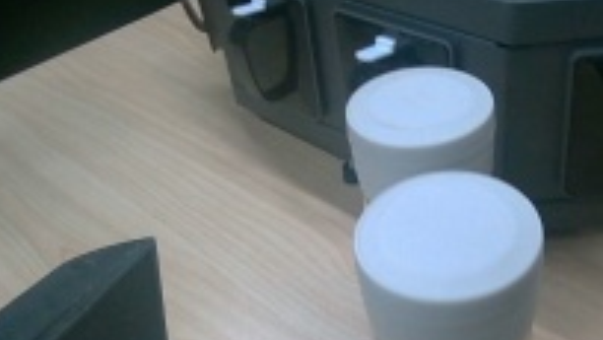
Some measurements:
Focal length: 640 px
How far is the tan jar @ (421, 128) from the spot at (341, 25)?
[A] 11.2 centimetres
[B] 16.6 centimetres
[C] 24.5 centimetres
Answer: B
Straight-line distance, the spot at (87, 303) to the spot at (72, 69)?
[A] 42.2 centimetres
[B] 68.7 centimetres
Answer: B
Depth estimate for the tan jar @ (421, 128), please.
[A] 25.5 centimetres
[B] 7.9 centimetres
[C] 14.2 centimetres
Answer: A
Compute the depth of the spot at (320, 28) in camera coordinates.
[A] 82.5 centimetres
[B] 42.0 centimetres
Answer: B
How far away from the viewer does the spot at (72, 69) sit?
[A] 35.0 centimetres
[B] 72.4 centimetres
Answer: B
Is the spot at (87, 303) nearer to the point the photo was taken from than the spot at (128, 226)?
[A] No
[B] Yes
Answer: B
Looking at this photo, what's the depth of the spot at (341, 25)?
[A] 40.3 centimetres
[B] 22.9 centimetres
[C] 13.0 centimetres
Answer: A
